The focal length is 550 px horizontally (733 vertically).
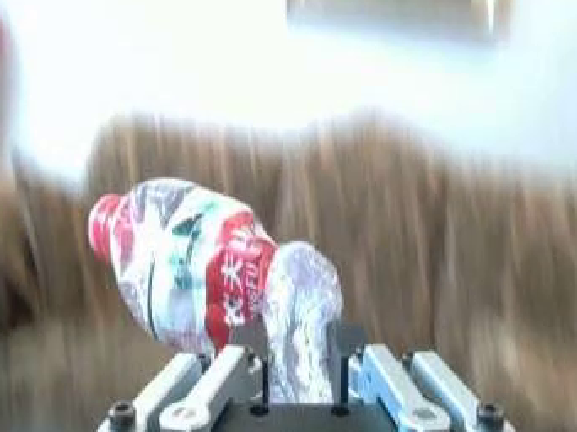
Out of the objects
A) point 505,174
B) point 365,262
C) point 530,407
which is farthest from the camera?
point 505,174

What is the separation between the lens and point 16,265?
1465 mm

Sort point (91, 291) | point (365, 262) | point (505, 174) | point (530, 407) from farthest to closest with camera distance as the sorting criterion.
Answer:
point (505, 174) > point (365, 262) > point (91, 291) > point (530, 407)

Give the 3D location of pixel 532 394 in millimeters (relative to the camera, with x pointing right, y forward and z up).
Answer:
(554, 1306, -302)

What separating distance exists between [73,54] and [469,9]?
166.5cm

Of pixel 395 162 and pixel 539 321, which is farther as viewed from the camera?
pixel 395 162

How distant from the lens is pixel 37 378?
1.319 m

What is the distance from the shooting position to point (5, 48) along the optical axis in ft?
7.993

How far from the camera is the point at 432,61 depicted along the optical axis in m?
2.071

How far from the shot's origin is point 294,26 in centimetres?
217.6

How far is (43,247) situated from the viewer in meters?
1.502

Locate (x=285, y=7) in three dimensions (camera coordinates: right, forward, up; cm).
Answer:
(-1.3, 217.5, 63.0)

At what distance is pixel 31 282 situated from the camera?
148.3cm

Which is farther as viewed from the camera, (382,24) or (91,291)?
(382,24)

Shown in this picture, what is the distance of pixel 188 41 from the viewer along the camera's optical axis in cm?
225.9

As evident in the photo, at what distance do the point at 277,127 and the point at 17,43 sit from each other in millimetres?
1273

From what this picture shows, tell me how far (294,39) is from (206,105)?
41.3 centimetres

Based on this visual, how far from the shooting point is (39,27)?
94.55 inches

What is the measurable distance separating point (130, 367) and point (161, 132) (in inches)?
31.92

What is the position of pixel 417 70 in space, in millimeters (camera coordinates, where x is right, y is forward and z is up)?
(484, 2082, 416)

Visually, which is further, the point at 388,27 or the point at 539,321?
the point at 388,27

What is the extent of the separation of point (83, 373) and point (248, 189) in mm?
754

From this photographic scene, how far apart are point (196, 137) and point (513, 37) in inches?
46.64
